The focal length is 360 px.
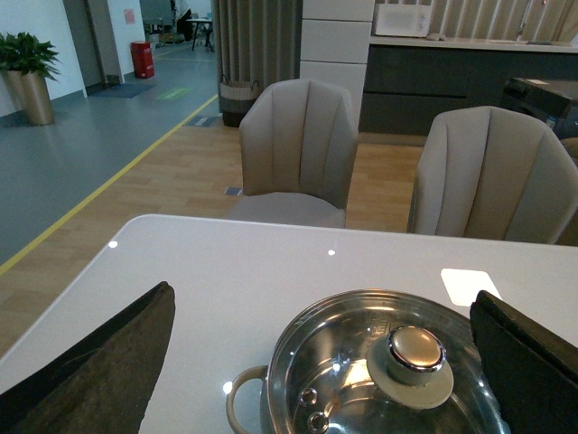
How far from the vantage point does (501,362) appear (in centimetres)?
8.7

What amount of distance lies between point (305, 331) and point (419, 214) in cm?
86.4

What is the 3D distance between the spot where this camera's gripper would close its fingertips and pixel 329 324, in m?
0.298

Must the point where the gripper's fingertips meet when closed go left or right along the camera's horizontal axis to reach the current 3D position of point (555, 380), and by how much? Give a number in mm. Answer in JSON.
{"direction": "right", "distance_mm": 45}

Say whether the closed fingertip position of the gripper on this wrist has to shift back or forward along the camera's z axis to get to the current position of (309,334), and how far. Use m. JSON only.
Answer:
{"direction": "forward", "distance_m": 0.272}

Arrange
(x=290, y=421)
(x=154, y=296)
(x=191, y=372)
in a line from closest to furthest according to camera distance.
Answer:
(x=154, y=296)
(x=290, y=421)
(x=191, y=372)

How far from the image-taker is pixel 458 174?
3.707ft

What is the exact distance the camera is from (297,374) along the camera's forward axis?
35.3 cm

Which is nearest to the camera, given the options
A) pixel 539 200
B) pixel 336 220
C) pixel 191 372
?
pixel 191 372

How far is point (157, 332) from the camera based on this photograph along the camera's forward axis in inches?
3.49

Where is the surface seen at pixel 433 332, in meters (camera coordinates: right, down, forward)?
(0.157, 0.119, 0.388)

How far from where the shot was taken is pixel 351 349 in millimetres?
387

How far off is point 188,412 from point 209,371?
0.201ft

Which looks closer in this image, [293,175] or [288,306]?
[288,306]

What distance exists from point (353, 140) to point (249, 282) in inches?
33.96

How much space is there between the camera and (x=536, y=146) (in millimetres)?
1096

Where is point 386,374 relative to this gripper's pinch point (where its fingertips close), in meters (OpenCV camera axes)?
(0.070, 0.100, 0.186)

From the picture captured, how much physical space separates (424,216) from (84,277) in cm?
94.3

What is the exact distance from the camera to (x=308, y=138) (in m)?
1.482

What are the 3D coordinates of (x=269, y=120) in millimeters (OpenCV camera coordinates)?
(-76, -412, 1463)

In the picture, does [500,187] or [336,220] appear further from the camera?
[336,220]

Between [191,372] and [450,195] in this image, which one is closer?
[191,372]

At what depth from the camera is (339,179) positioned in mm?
1431

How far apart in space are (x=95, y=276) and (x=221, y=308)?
0.821 feet

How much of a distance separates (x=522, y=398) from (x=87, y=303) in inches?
25.23

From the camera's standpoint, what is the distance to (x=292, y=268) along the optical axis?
68.3 centimetres

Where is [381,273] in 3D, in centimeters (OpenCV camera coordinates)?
(17.5, 9.6, 68.0)
